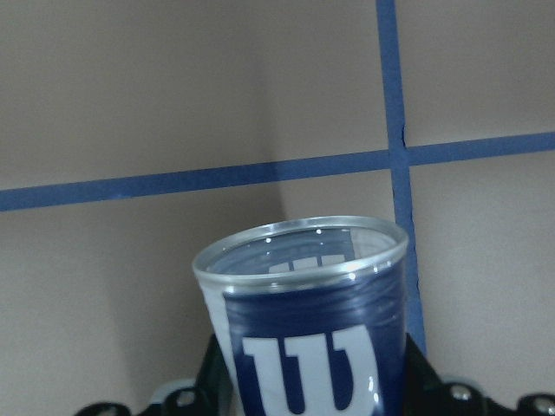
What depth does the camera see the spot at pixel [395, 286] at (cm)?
13.1 centimeters
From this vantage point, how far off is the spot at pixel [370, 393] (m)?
0.127 meters
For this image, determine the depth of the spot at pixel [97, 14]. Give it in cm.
18.3 centimeters
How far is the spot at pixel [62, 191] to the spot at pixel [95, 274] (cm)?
4.2 centimeters
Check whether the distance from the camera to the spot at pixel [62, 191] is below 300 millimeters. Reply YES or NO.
YES
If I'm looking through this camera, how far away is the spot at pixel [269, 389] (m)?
0.127 meters
